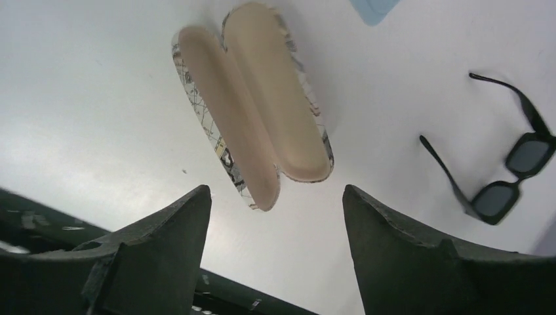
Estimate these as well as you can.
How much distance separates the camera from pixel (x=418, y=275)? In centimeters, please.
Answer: 7.0 centimeters or so.
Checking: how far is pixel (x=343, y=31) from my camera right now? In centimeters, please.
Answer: Somewhere near 27.5 centimeters.
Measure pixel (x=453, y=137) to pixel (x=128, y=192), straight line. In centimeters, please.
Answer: It comes to 37.2 centimeters.
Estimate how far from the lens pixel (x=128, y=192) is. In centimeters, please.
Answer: Approximately 24.5 centimeters.
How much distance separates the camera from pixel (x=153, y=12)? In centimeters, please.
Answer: Roughly 22.0 centimeters.
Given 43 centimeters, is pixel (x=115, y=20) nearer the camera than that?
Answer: Yes
